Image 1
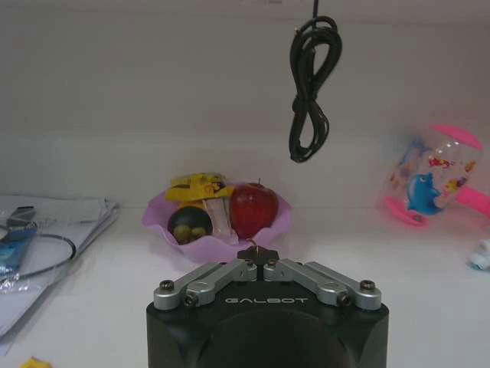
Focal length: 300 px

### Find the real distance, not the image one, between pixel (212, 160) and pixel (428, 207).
Approximately 14.6 inches

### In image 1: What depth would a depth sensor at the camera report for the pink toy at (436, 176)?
Approximately 18.5 inches

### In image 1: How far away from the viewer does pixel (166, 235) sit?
Approximately 14.5 inches

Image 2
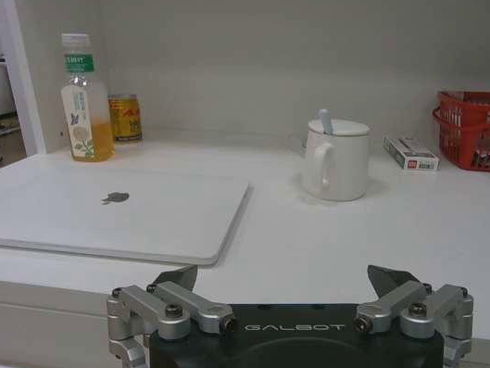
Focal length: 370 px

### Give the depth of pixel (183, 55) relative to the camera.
Approximately 31.2 inches

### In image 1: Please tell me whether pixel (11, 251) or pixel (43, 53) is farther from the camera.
Pixel (43, 53)

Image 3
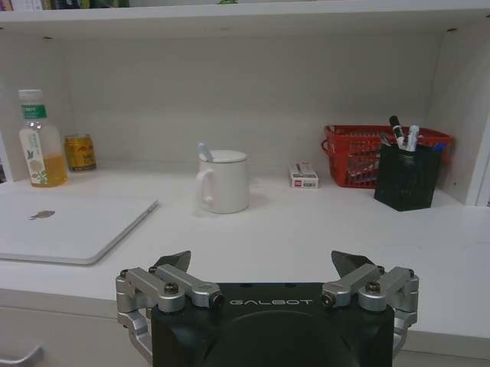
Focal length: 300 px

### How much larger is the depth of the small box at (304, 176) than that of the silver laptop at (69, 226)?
Approximately 8.3 inches

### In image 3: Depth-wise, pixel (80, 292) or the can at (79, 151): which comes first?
Pixel (80, 292)

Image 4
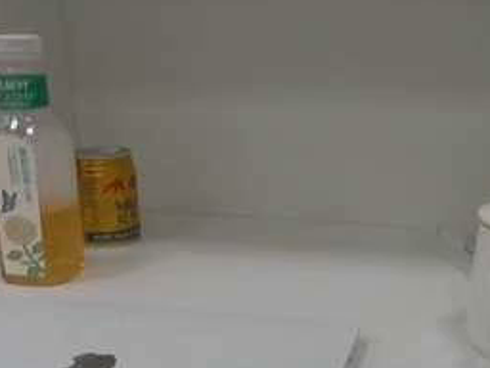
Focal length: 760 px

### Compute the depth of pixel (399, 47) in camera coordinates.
Approximately 30.6 inches

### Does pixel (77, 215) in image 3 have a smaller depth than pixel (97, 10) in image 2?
Yes

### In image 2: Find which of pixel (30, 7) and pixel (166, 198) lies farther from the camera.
Pixel (30, 7)

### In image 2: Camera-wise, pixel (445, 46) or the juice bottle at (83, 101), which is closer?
The juice bottle at (83, 101)

